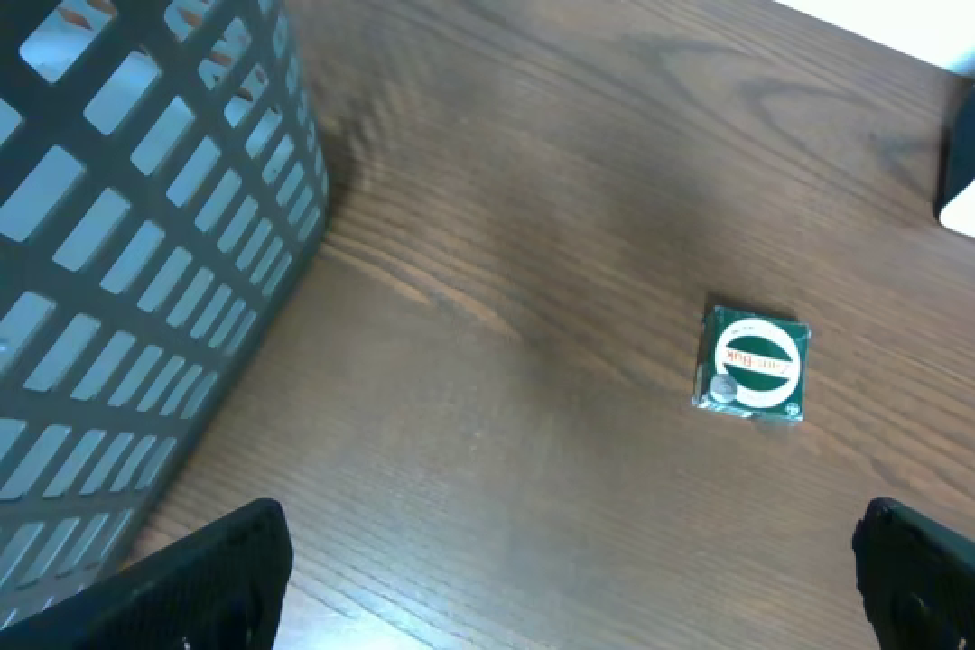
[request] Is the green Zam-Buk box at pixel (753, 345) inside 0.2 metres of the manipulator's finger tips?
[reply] no
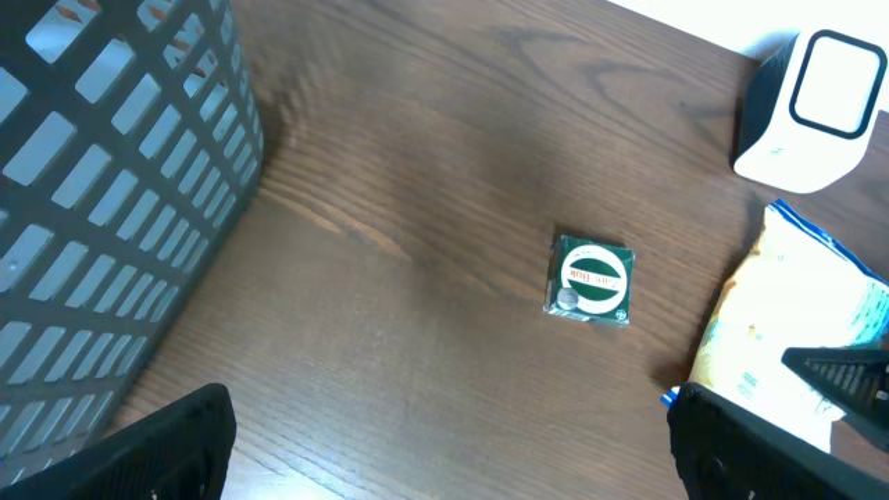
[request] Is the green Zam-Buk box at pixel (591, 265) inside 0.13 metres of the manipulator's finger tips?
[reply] no
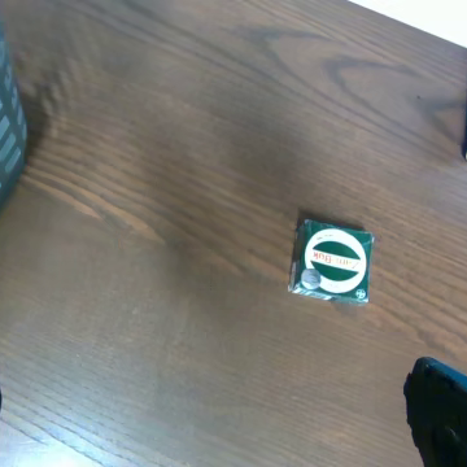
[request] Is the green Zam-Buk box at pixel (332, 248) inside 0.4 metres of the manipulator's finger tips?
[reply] yes
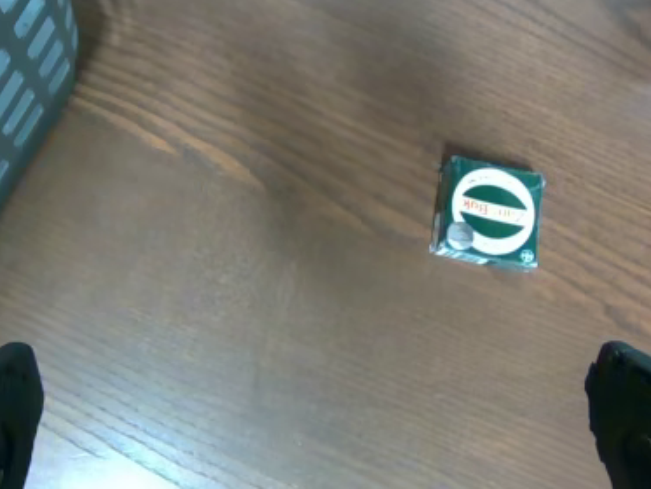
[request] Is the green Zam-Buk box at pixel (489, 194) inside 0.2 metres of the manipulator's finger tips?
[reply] no
